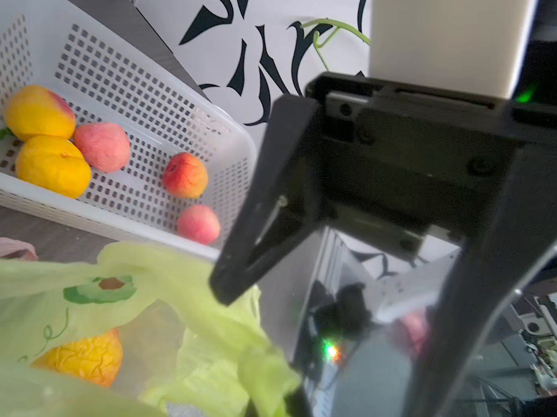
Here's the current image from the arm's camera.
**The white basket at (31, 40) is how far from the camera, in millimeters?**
I'd estimate 332 millimeters.

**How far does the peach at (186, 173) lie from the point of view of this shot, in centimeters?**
42.9 centimeters from the camera.

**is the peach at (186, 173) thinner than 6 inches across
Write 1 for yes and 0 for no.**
1

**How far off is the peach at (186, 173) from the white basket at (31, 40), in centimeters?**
The distance is about 22.6 centimeters.

